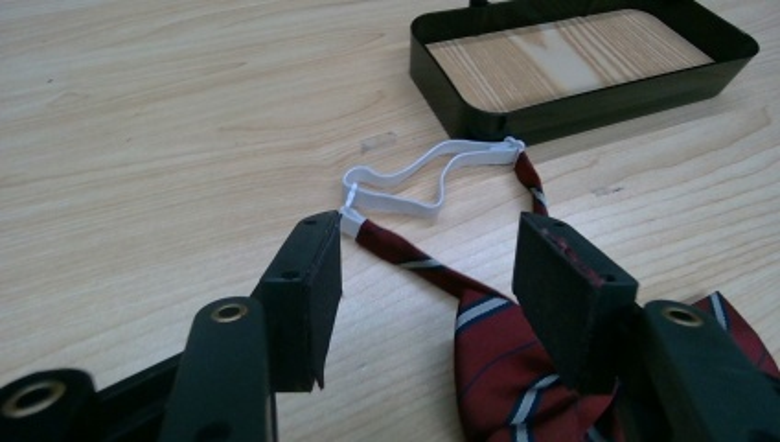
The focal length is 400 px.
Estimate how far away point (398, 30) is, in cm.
28.8
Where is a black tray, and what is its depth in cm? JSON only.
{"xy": [552, 105], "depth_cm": 20.4}
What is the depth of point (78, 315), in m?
0.16
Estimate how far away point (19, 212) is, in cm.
18.8
